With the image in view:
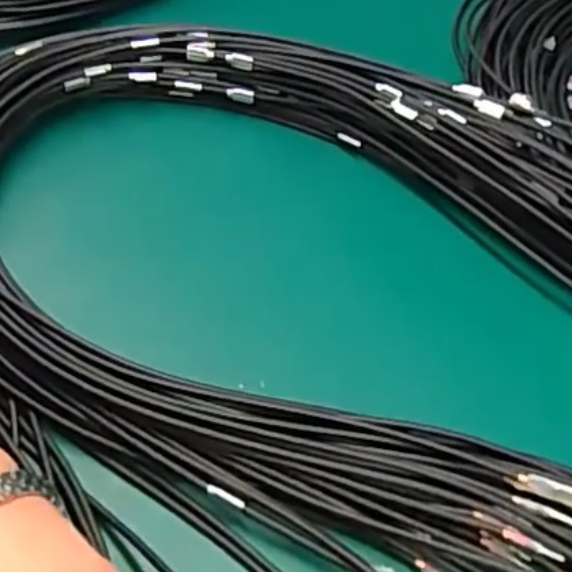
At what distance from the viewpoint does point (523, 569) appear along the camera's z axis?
14.09 inches

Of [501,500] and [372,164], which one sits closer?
[501,500]

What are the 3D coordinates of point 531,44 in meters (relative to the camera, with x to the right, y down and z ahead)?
(0.169, -0.167, 0.568)

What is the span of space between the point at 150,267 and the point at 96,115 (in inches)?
4.31

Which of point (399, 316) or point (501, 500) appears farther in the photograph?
point (399, 316)

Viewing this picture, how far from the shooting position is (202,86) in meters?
0.53

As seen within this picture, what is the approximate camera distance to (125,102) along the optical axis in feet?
1.71

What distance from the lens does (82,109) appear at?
511 mm

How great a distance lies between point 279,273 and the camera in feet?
1.82

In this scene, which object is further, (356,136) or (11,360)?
(356,136)

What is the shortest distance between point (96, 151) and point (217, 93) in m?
0.09

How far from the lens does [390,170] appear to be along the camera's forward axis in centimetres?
51.0

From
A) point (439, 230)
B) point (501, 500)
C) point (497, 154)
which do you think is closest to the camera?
point (501, 500)

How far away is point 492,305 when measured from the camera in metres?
0.50

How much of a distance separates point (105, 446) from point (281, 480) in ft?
0.26

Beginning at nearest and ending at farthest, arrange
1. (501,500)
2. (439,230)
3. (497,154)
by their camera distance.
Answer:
(501,500) < (497,154) < (439,230)

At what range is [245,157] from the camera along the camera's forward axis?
52.9 centimetres

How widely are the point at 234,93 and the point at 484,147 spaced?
0.16 metres

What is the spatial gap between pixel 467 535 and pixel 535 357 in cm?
15.4

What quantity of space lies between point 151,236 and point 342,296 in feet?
0.43

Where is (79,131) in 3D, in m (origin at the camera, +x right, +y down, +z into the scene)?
(-0.131, -0.098, 0.517)

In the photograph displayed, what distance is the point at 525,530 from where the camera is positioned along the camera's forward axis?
36.0 centimetres

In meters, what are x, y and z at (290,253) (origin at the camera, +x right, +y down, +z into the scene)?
(0.003, -0.022, 0.549)
